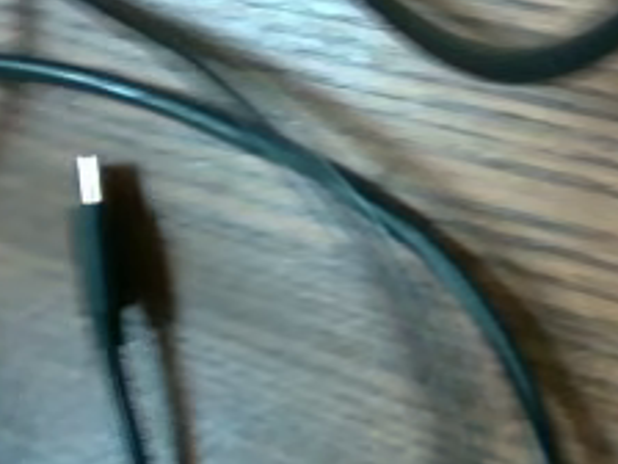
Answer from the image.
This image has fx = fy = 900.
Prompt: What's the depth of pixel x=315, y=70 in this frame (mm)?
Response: approx. 118 mm

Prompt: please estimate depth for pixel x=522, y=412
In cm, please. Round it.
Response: approx. 11 cm

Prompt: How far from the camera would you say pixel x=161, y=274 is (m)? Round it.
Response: approx. 0.13 m

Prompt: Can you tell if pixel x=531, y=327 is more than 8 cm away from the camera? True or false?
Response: true

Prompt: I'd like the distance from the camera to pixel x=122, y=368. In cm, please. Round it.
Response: approx. 14 cm

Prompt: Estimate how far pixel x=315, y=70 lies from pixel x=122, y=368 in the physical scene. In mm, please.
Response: approx. 54 mm

